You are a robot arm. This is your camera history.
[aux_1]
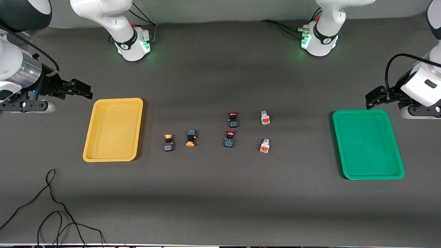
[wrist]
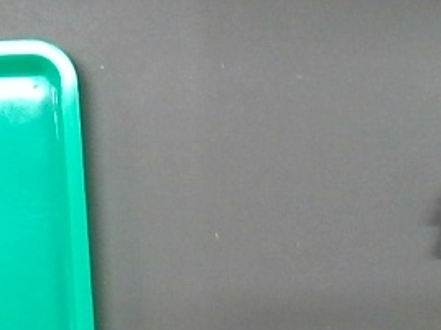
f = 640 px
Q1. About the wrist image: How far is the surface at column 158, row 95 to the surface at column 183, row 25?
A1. Roughly 6.2 cm.

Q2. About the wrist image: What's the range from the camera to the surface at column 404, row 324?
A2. Roughly 58.8 cm.

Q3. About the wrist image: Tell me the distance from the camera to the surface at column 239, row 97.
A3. Roughly 56.6 cm.

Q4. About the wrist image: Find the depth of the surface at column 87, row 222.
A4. Roughly 55.4 cm.

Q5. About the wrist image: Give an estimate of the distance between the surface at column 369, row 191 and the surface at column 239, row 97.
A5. Roughly 14.0 cm.

